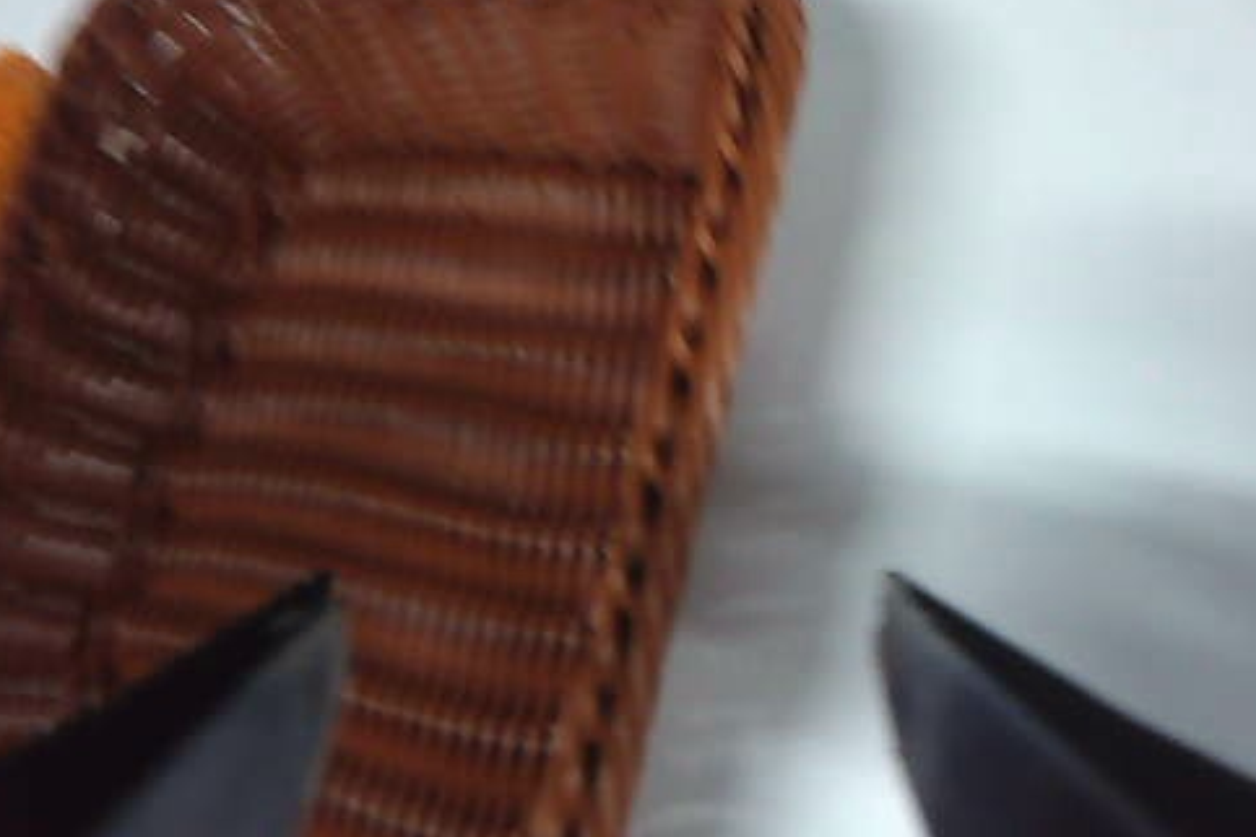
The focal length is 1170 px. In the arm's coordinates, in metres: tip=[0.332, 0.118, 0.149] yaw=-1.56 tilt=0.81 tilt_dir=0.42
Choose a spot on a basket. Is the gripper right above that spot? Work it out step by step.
Basket: at (438, 357)
Going straight down, the gripper lands at: (835, 703)
Offset right in the image ≈ -0.095 m
Offset up in the image ≈ 0.086 m
Image right, in the arm's axes = (cos(yaw), sin(yaw)) = (cos(-1.56), sin(-1.56)) = (0.011, -1.000)
Image up, in the arm's axes = (-sin(yaw), cos(yaw)) = (1.000, 0.011)
Move = offset right * image right + offset up * image up = -0.095 * (0.011, -1.000) + 0.086 * (1.000, 0.011) = (0.085, 0.096) m
New position = tip + move = (0.332, 0.118) + (0.085, 0.096) = (0.417, 0.214) m
Length of the move = sqrt(0.085^2 + 0.096^2) = 0.128 m
Lined up (within 0.02 m)? 0.128 >= 0.02, so no
